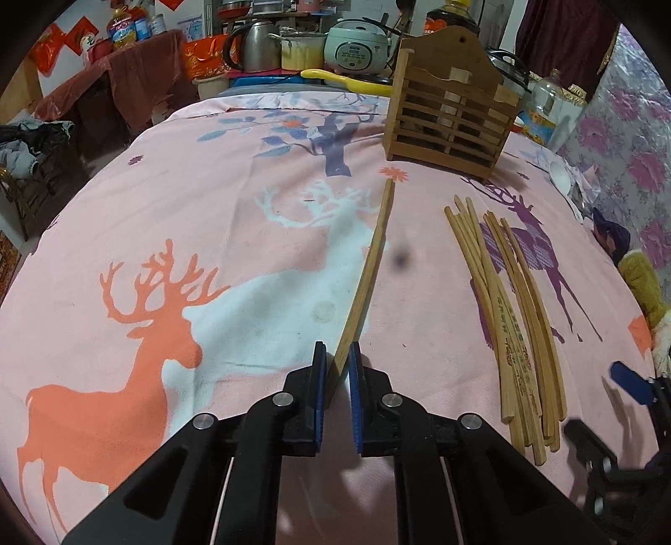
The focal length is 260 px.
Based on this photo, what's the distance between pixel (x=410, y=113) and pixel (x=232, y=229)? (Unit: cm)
Just about 22.2 cm.
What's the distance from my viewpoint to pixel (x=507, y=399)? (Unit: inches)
It's roughly 4.6 in from the lens.
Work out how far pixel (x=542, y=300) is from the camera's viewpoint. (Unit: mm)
171 mm.
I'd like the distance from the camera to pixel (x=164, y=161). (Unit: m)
I'd estimate 0.231 m.
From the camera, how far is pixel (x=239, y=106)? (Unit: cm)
I'd say 35.6 cm.
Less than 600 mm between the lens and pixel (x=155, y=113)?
no
